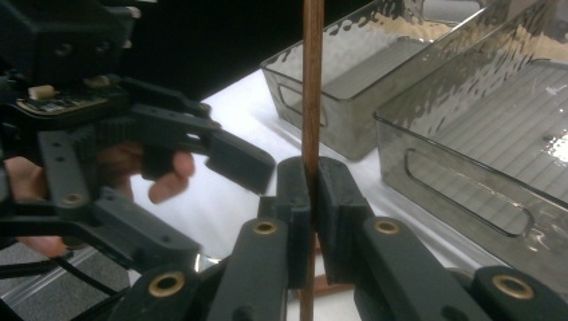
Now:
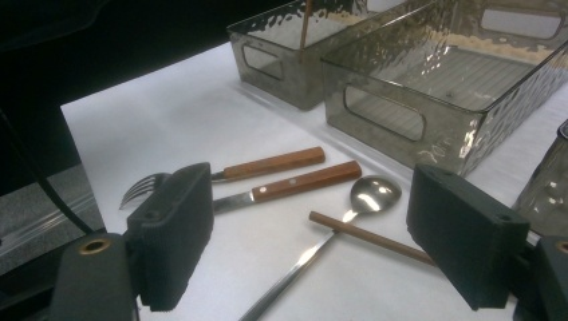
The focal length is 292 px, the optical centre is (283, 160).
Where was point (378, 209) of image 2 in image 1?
out of view
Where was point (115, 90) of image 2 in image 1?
hidden
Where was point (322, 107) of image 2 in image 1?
[374, 159]
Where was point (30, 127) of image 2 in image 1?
hidden
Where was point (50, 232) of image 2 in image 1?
hidden
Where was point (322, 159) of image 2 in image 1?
hidden
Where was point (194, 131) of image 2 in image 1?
[230, 188]
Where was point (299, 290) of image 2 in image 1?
out of view
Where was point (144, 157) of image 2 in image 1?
[178, 221]
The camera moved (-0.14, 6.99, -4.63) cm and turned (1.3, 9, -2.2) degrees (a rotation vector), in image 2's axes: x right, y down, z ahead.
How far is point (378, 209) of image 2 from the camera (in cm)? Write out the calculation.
Match in image 1: out of view, so can't triangulate
Depth by eye ≈ 23.4 cm
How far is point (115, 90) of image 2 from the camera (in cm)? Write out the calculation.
Match in image 1: hidden, so can't triangulate
Depth by eye ≈ 47.1 cm
